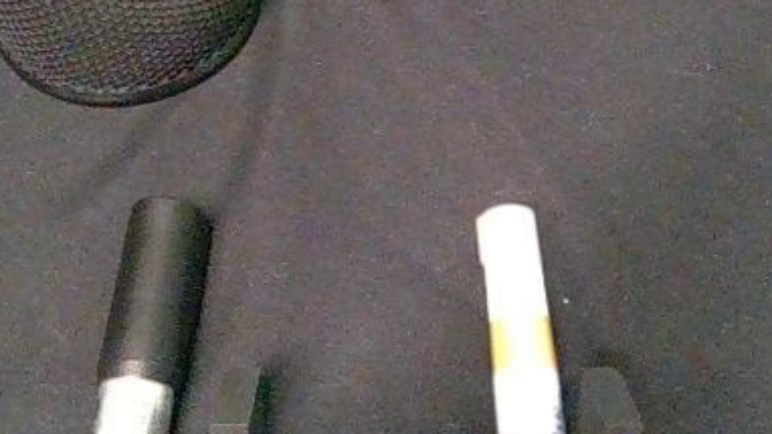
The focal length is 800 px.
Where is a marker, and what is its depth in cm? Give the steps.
Location: (526, 368)
Edges: (495, 395), (561, 387)
Apparent size = √((561 - 495)² + (395 - 387)²) = 66 px
Real size ≈ 1.5 cm
Distance = focal length · real size / apparent size = 800 · 1.5 / 66 = 18.2 cm
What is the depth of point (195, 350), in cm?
19.5
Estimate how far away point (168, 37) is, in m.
0.220
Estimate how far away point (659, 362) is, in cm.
19.8
